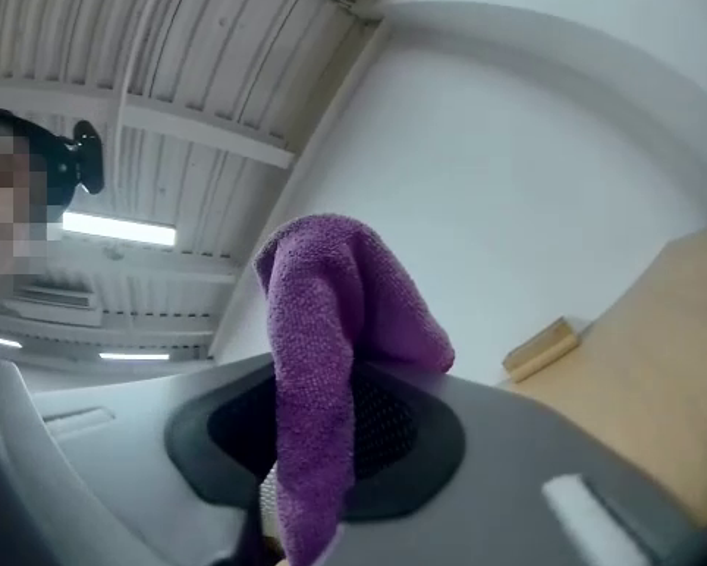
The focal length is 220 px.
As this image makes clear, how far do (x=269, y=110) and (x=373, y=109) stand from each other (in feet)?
2.77

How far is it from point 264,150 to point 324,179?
1.645 feet

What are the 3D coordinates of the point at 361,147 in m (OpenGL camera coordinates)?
(0.065, 0.775, -1.133)

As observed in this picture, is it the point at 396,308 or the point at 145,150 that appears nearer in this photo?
the point at 396,308

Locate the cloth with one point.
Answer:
[333,323]

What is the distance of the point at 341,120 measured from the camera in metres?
1.24

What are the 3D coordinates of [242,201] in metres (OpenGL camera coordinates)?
(-1.058, 0.763, -1.856)

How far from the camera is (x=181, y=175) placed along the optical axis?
1.35 metres

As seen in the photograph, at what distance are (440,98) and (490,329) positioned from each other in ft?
3.21

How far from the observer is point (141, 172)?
114.1 cm

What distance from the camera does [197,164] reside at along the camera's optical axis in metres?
1.36

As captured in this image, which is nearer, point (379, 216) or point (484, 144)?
point (484, 144)

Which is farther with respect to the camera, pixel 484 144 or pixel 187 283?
pixel 187 283

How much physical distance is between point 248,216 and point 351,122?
4.675 feet

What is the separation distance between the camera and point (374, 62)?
99.1cm

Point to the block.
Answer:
[543,346]

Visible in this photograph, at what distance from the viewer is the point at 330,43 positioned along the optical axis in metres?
1.01

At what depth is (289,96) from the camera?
124.4 centimetres

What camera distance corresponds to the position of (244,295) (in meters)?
2.47
